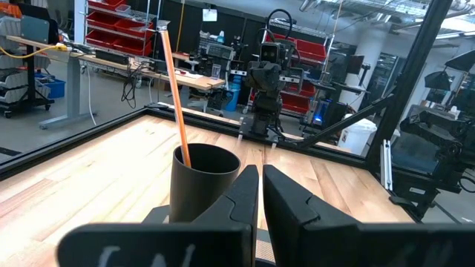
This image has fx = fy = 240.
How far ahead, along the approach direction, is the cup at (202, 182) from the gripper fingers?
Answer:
11.2 centimeters
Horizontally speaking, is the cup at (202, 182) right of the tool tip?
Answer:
No
